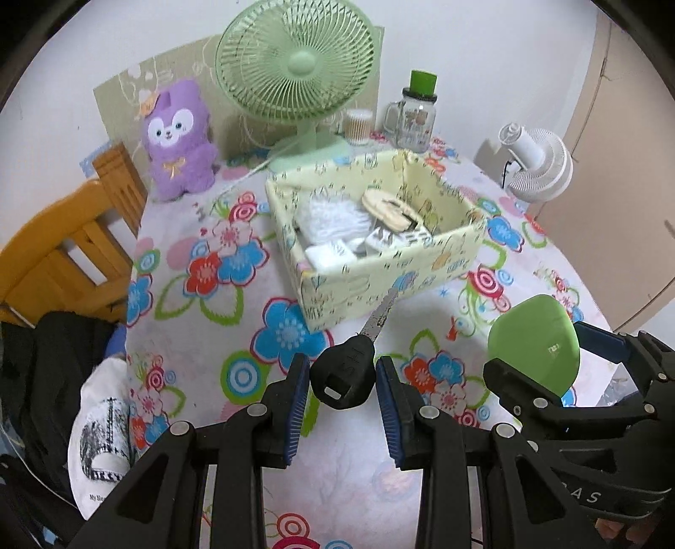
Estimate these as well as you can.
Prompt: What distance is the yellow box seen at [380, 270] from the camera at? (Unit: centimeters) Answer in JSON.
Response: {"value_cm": 21.1}

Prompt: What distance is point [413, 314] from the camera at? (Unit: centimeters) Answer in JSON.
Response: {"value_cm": 28.4}

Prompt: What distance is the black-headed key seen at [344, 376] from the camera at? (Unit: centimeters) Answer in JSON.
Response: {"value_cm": 11.6}

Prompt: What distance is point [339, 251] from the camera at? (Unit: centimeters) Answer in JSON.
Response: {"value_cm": 28.2}

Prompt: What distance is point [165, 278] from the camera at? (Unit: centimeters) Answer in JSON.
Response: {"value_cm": 30.3}

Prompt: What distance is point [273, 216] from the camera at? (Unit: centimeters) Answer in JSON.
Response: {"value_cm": 24.6}

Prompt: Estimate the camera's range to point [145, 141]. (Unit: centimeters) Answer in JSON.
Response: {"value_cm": 30.7}

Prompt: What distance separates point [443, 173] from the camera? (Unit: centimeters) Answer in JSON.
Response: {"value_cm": 45.2}

